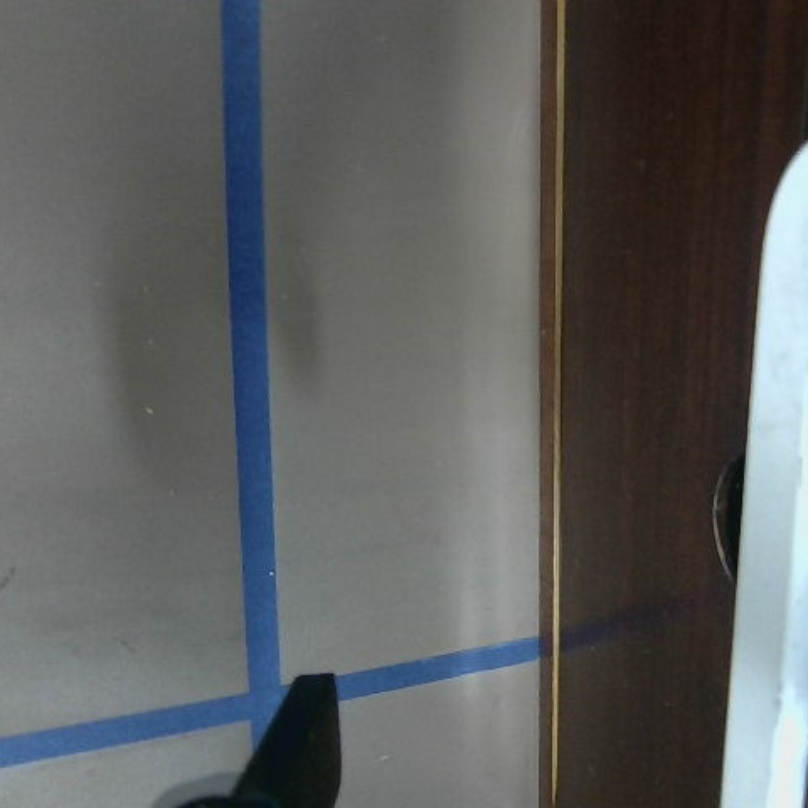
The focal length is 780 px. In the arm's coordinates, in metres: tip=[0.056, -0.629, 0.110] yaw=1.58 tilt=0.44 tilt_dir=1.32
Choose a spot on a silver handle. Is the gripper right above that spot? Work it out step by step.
Silver handle: pixel (793, 507)
Going straight down, the gripper lands at: (403, 507)
Offset right in the image ≈ 0.016 m
Offset up in the image ≈ 0.049 m
Image right, in the arm's axes = (cos(yaw), sin(yaw)) = (cos(1.58), sin(1.58)) = (-0.009, 1.000)
Image up, in the arm's axes = (-sin(yaw), cos(yaw)) = (-1.000, -0.009)
Move = offset right * image right + offset up * image up = 0.016 * (-0.009, 1.000) + 0.049 * (-1.000, -0.009) = (-0.049, 0.016) m
New position = tip + move = (0.056, -0.629) + (-0.049, 0.016) = (0.007, -0.613) m
Distance to move = sqrt((-0.049)^2 + 0.016^2) = 0.052 m
Lined up (within 0.02 m)? 0.052 >= 0.02, so no
